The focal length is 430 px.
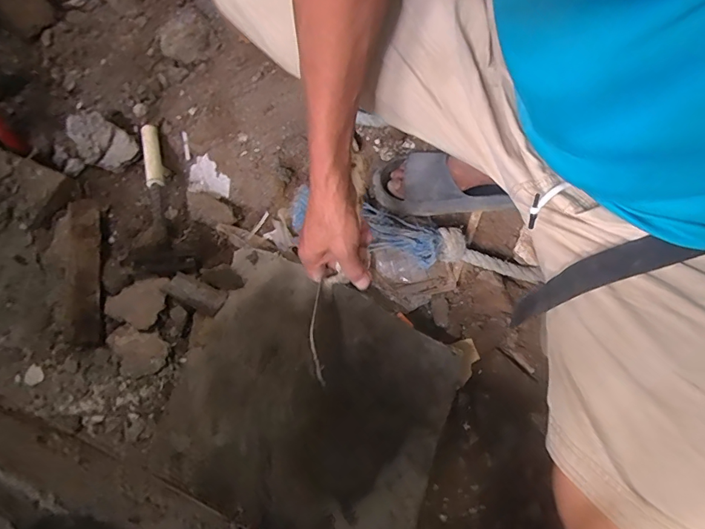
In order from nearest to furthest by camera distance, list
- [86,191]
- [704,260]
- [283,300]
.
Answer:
[704,260] < [283,300] < [86,191]

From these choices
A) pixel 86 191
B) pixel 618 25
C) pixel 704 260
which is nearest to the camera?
pixel 618 25

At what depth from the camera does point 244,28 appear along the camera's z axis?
1.619 feet

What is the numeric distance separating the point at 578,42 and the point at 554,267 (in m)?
0.290

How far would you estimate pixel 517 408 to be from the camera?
0.646m

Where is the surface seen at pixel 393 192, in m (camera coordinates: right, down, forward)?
(0.069, -0.120, 0.711)

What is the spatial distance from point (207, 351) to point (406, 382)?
306 millimetres

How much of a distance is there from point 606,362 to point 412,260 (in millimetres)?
355

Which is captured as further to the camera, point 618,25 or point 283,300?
point 283,300

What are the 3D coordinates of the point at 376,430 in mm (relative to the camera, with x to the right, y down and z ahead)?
(35, 236, 608)

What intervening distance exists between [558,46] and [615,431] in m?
0.311

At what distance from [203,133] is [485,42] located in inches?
22.03

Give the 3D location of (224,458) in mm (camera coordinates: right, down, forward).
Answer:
(-180, 277, 628)

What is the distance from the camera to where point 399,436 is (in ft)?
2.005

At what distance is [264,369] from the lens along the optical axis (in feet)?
2.150

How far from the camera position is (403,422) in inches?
24.23

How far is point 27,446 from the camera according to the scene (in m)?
0.543

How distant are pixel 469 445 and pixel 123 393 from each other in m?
0.533

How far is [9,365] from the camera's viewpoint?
66.8 centimetres

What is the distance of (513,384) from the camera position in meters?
0.651

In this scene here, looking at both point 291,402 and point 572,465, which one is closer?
point 572,465

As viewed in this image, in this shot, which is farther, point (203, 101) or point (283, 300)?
point (203, 101)

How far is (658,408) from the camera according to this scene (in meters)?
0.337
